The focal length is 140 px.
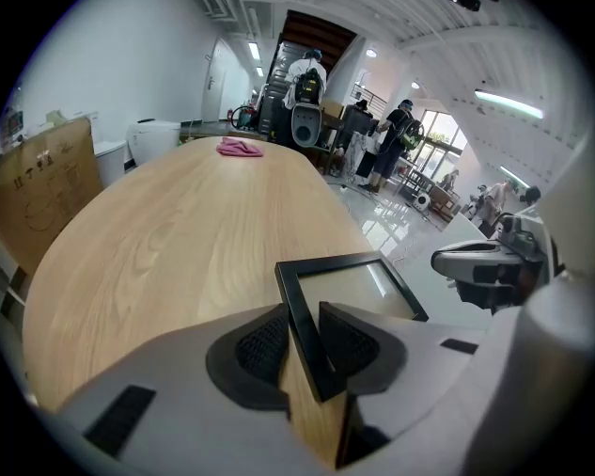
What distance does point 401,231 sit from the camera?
140.9cm

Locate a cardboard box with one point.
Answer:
[45, 186]

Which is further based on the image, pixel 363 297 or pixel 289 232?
pixel 289 232

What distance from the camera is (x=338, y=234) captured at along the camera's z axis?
8.25 inches

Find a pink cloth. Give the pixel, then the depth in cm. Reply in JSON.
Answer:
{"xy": [241, 149], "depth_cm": 39.0}

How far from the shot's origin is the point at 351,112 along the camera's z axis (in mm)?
1935

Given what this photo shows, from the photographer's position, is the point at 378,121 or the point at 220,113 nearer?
the point at 378,121

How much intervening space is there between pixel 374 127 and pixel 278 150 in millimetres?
2779

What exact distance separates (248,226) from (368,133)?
2.96m

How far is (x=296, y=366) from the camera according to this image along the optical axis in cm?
8.5

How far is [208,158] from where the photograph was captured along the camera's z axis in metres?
0.31

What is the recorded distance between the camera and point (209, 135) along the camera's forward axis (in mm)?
1728

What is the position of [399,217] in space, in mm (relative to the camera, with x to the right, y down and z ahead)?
(1416, -278, 1708)

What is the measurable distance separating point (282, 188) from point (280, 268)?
0.20m

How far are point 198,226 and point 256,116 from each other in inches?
124.85

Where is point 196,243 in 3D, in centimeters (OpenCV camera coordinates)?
(-10.5, 0.6, 13.1)

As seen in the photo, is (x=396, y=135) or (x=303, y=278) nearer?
(x=303, y=278)

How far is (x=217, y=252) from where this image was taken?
0.13 meters

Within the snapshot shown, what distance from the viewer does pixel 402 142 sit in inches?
60.54
